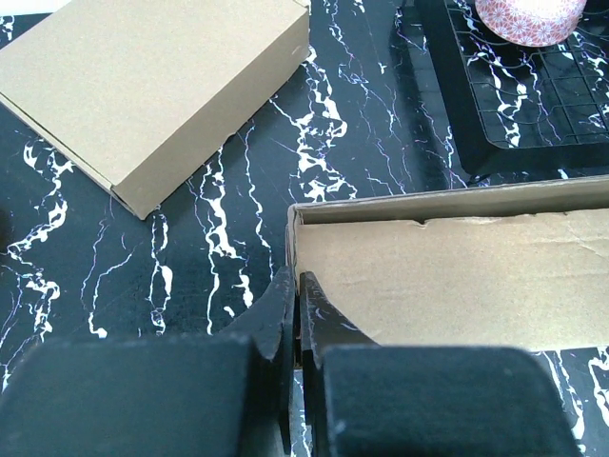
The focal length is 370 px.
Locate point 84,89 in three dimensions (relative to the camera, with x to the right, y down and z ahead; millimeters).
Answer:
(-194, -125, 321)

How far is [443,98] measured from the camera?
0.379 m

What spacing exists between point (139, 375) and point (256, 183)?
34.0 cm

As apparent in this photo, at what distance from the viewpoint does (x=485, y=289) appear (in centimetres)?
16.2

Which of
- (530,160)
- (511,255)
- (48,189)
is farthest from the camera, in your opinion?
(48,189)

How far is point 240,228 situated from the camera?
34.9cm

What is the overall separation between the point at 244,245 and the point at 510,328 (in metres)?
0.240

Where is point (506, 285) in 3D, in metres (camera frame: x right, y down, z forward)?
(0.088, 0.023, 0.161)

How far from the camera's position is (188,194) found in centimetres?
35.9

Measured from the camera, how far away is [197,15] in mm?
353

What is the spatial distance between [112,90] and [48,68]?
0.066 m

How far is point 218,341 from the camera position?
0.034 meters

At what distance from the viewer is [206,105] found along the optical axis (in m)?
0.325

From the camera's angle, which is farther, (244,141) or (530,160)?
(244,141)

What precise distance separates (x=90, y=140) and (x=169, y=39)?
0.122 metres

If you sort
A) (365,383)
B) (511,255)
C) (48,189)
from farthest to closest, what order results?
(48,189)
(511,255)
(365,383)

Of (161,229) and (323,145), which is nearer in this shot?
(161,229)

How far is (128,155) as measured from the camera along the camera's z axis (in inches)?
11.89

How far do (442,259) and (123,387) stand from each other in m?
0.159

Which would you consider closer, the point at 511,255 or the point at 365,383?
the point at 365,383

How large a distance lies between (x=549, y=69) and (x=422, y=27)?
157 millimetres

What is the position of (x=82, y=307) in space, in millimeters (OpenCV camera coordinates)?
(-195, 66, 320)

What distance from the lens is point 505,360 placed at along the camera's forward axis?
33 mm
